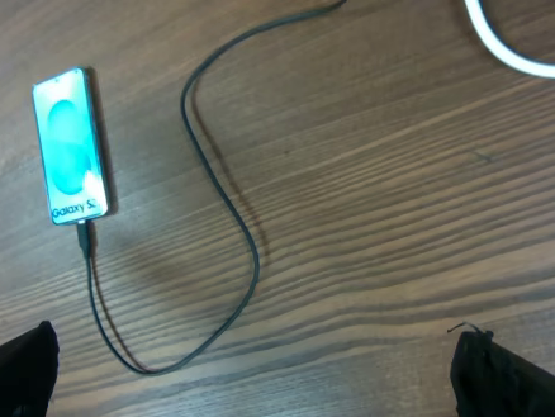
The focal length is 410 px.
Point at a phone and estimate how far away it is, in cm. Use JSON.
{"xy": [61, 94], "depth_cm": 40.2}
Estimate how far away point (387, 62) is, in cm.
30.9
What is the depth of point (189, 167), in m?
0.36
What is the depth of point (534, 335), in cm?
27.5
